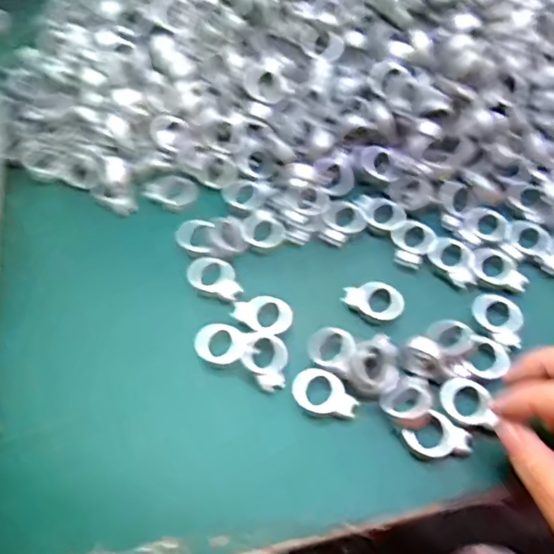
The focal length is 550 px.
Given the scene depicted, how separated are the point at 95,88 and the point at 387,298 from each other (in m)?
0.265

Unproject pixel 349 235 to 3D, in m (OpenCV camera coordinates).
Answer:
(0.050, -0.029, 0.380)

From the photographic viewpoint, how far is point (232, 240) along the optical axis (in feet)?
1.237

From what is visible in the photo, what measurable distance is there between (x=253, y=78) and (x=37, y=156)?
17.3 centimetres

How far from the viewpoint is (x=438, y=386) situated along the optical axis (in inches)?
12.74

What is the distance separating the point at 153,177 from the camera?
0.408 metres

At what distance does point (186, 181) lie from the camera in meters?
0.405

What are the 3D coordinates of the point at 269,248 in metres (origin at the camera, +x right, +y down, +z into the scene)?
(-0.005, -0.019, 0.377)

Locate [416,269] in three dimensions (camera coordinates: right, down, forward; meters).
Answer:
(0.093, -0.005, 0.367)

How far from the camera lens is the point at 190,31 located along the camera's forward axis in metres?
0.424

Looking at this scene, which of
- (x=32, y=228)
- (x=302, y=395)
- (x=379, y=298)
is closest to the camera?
(x=302, y=395)

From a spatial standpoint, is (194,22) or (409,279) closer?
(409,279)

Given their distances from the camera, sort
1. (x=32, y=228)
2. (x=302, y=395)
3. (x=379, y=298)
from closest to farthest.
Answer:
(x=302, y=395) → (x=379, y=298) → (x=32, y=228)

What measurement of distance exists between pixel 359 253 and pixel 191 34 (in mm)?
217

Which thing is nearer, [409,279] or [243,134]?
[409,279]

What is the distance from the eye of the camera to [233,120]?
412 mm

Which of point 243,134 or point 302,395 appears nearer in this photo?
point 302,395

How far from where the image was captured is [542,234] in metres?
0.373

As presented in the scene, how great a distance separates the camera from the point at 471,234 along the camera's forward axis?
0.373 meters

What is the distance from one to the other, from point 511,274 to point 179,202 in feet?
0.767

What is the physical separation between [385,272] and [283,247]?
7.2cm

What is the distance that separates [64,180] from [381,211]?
0.234 m

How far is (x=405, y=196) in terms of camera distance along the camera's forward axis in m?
0.394
